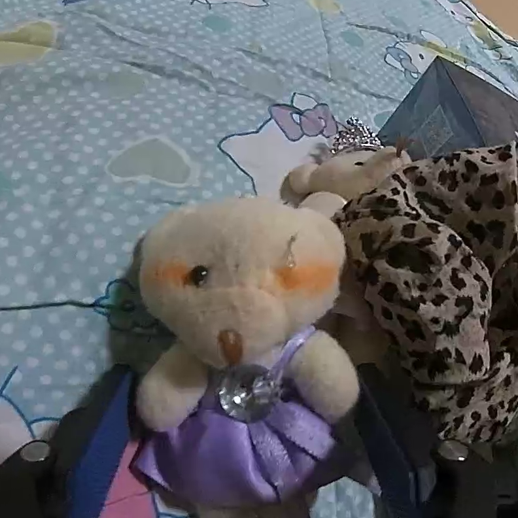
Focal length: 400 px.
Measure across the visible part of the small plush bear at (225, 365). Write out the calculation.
Actual size ≈ 5.5 cm
Endpoints: (153, 365), (352, 365)
Size in the image = 352 − 153 = 199 px
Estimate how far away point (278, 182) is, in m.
0.164
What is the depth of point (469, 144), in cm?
14.6
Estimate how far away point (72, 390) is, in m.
0.106
